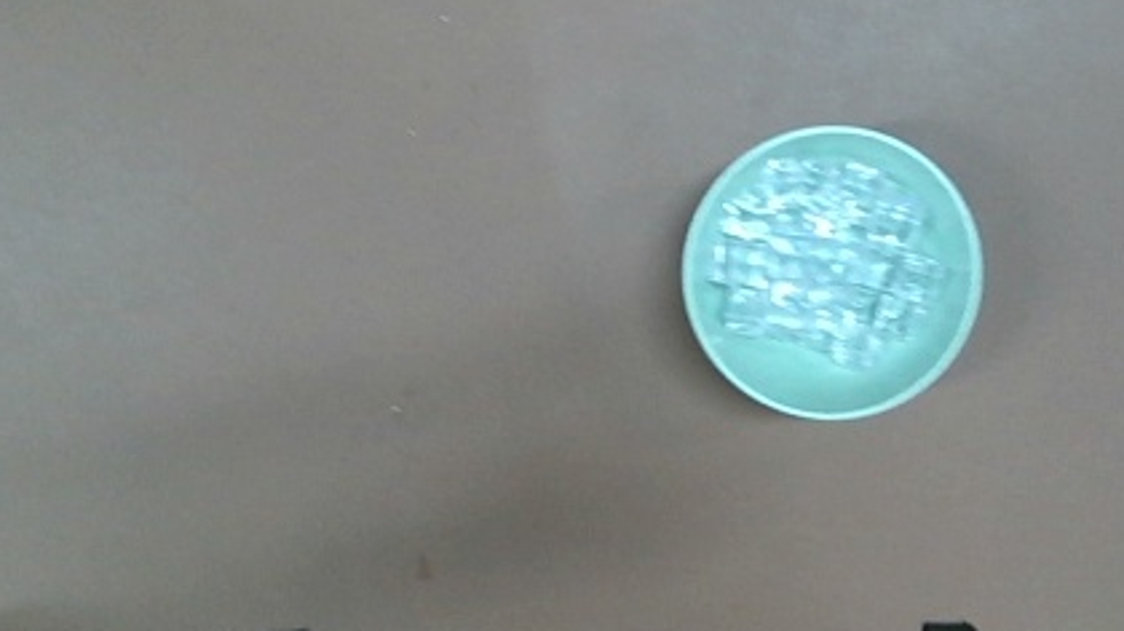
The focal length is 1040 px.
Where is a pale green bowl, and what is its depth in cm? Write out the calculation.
Location: (721, 346)
Edge pixels: (681, 272), (983, 272)
Span in the image = 983 - 681 = 302 px
Real span ≈ 13.8 cm
Distance from the camera = focal length × real span / span in the image = 1040 × 13.8 / 302 = 47.5 cm
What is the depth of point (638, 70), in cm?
51.7
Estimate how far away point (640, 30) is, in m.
0.515
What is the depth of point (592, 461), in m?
0.538
